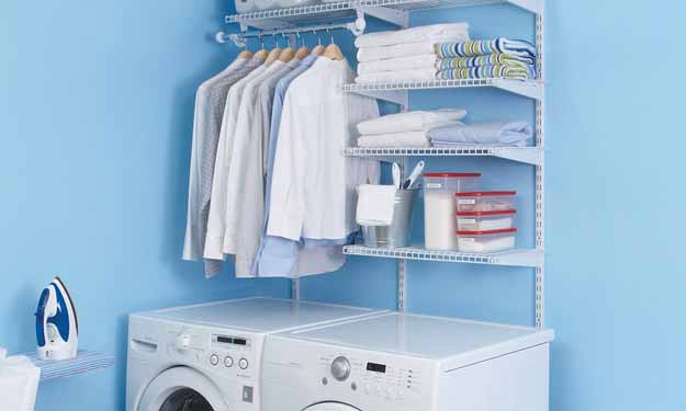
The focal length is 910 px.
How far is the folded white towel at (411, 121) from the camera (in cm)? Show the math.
Edge pixels: (356, 126), (464, 116)
Actual span: about 36.2 cm
Span in the image = sqrt((464 - 356)^2 + (126 - 116)^2) = 108 px
Depth = focal length * actual span / span in the image = 910 * 36.2 / 108 = 305.0 cm
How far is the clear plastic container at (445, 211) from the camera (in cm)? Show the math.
Edge pixels: (451, 172), (451, 250)
Actual span: about 25.5 cm
Span in the image = 250 - 172 = 78 px
Depth = focal length * actual span / span in the image = 910 * 25.5 / 78 = 297.5 cm
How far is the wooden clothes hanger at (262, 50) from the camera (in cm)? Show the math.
Edge pixels: (263, 37), (261, 61)
Actual span: about 9.2 cm
Span in the image = sqrt((263 - 261)^2 + (61 - 37)^2) = 24 px
Depth = focal length * actual span / span in the image = 910 * 9.2 / 24 = 348.8 cm
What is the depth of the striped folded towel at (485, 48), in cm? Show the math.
Edge pixels: (434, 47), (534, 47)
Actual span: about 31.4 cm
Span in the image = 534 - 434 = 100 px
Depth = focal length * actual span / span in the image = 910 * 31.4 / 100 = 285.7 cm
